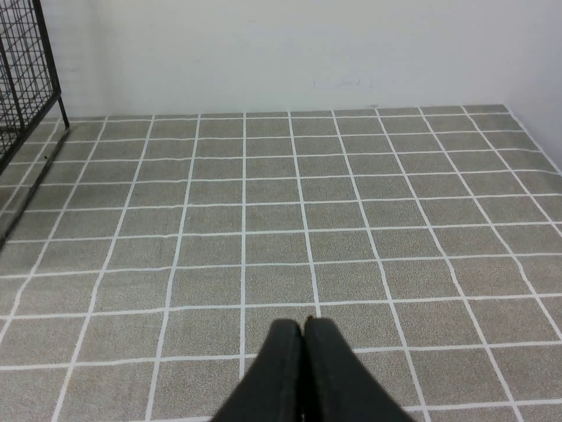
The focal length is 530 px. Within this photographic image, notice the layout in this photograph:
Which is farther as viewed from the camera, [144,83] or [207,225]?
[144,83]

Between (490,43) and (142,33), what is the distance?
0.35 meters

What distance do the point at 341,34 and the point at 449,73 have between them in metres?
0.13

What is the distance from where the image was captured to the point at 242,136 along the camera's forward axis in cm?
54.0

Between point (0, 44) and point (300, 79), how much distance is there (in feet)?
0.94

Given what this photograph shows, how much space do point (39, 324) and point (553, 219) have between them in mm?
386

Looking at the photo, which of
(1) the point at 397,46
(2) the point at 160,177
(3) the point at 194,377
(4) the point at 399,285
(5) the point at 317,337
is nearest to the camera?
(5) the point at 317,337

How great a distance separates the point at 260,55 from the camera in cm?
54.7

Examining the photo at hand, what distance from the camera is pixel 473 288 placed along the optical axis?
14.12 inches

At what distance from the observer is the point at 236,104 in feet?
1.90

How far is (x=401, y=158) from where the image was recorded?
50.4 centimetres

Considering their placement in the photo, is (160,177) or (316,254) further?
(160,177)

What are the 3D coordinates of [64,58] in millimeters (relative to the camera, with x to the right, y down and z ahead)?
(-216, -152, 537)

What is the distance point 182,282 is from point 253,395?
0.29 m

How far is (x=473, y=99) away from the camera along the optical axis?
58.9cm

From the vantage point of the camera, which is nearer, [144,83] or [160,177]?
[160,177]

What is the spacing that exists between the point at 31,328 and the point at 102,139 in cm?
25.2

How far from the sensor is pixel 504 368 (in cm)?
30.4

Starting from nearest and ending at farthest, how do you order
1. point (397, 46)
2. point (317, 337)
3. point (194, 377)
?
point (317, 337)
point (194, 377)
point (397, 46)

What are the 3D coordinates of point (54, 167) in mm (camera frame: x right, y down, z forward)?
(-207, -39, 490)

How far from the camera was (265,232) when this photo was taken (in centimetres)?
40.6

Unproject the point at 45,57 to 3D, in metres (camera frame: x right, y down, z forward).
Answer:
(-0.225, -0.147, 0.516)

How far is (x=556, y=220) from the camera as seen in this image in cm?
42.7
